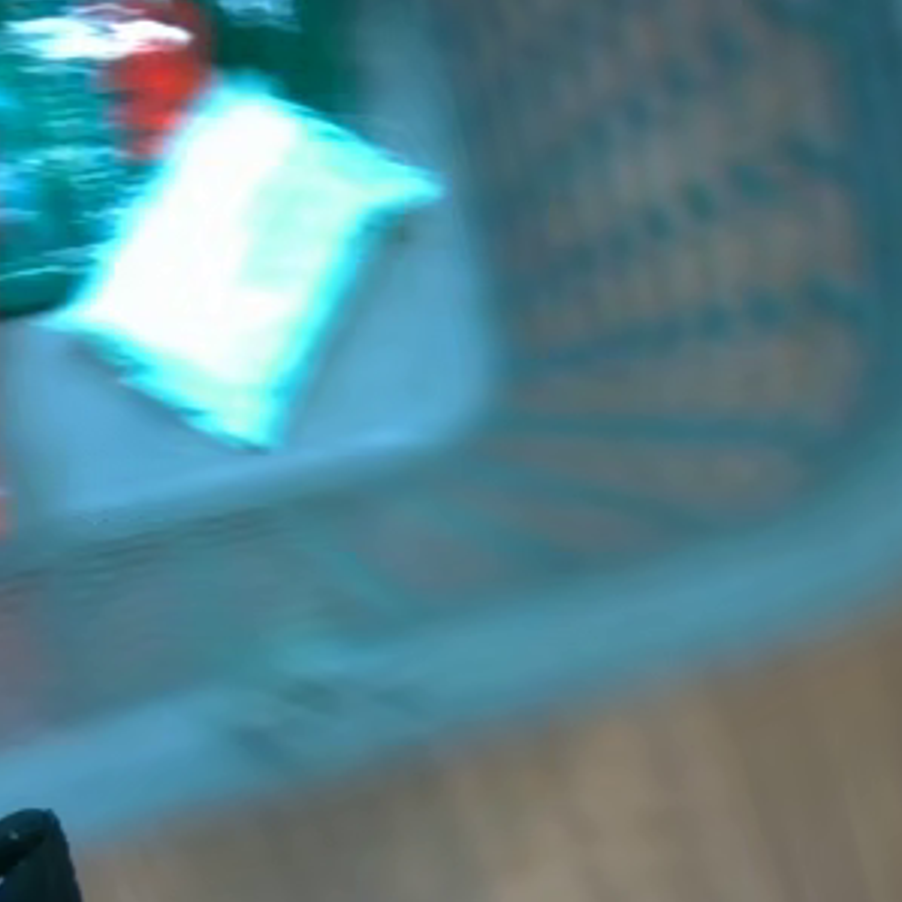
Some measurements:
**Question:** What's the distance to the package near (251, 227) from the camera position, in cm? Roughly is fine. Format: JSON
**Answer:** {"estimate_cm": 36}

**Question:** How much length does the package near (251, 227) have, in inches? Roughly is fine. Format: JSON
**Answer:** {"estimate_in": 5}

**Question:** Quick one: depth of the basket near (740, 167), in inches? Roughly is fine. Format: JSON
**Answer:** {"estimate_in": 10}

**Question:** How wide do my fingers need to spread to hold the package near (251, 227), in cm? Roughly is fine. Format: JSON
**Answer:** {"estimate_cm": 8}

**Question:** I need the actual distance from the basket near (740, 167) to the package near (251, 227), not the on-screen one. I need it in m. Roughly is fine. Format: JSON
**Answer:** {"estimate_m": 0.19}

